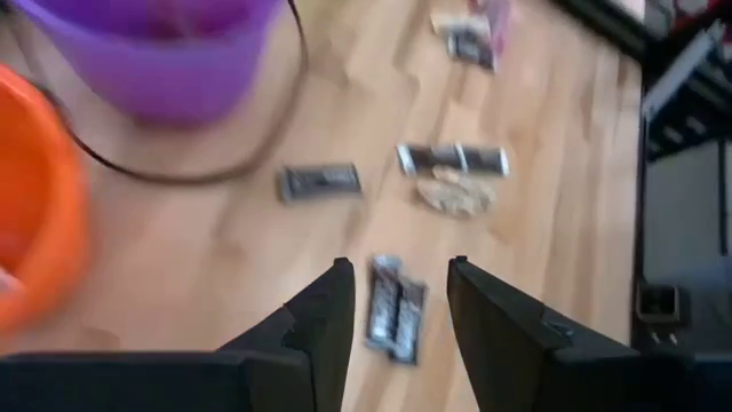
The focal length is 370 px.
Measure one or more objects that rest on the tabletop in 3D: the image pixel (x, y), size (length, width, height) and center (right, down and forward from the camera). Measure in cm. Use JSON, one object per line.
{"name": "beige wrapped candy", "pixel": [453, 192], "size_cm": [9.1, 4.5, 1.6], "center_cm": [9.8, -1.2, 40.9]}

